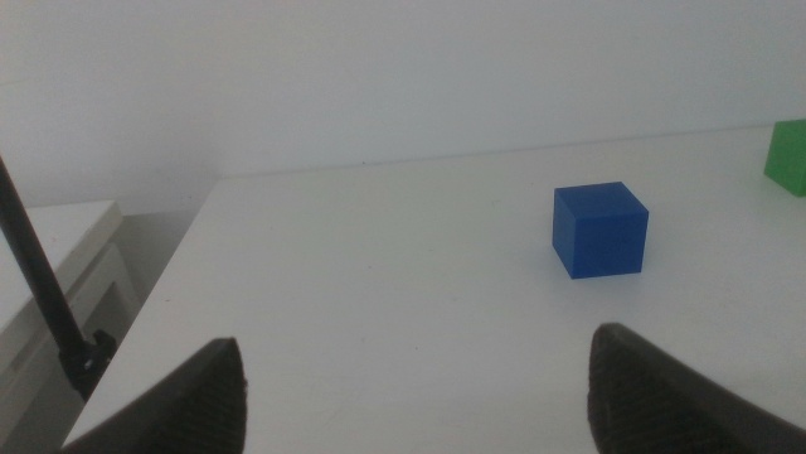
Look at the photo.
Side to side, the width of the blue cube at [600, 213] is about 66 mm.
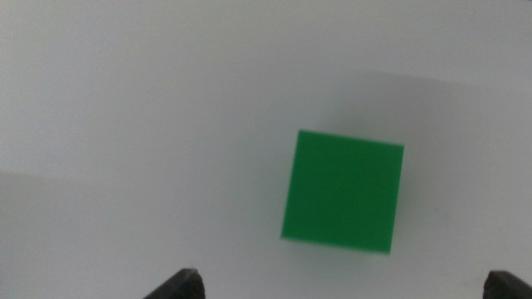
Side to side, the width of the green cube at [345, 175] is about 52 mm.
